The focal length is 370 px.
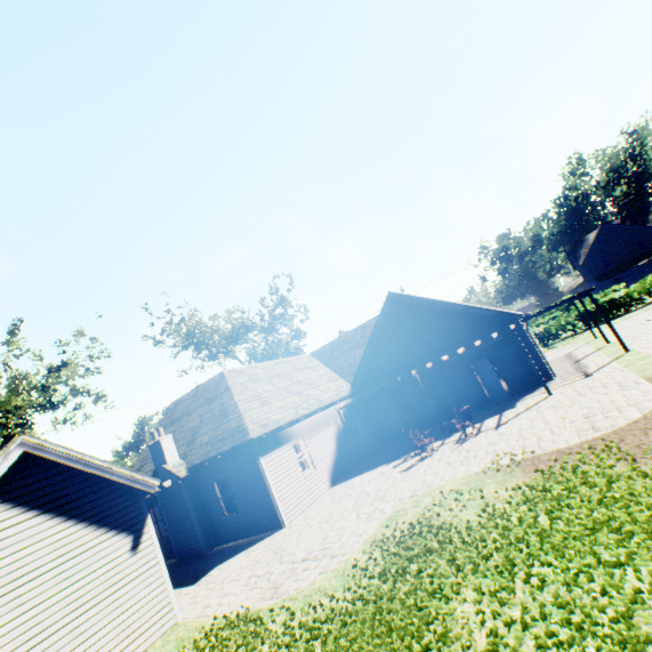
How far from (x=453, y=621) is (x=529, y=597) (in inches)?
42.4

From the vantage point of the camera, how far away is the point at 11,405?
71.4 feet

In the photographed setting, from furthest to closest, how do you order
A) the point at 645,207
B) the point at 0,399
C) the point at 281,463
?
the point at 645,207
the point at 0,399
the point at 281,463

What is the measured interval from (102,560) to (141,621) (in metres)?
1.79

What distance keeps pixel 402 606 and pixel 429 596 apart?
0.47 meters

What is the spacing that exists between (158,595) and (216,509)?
6.23m

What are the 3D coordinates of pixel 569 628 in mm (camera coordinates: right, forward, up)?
(2770, 4354, -3467)

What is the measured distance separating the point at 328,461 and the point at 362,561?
9461 mm

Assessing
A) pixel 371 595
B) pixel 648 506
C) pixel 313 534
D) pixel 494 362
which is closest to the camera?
pixel 648 506

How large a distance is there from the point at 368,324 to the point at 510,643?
77.2ft

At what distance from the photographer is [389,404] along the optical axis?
22222mm

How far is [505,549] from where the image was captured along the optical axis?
6.31 meters

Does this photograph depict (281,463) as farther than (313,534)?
Yes

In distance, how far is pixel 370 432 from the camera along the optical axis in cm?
2227

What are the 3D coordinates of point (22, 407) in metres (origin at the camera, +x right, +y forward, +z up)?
(-19.56, 22.86, -5.26)

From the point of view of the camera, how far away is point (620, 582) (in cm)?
463

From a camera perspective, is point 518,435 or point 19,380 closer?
point 518,435

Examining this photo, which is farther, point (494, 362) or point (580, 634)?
point (494, 362)

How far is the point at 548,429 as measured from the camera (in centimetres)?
1141

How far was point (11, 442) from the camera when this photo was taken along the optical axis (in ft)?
26.1

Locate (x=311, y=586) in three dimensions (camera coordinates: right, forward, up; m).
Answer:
(-0.35, 8.22, -5.80)

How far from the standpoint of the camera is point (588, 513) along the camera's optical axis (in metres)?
6.25

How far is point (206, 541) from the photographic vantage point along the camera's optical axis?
1535 cm
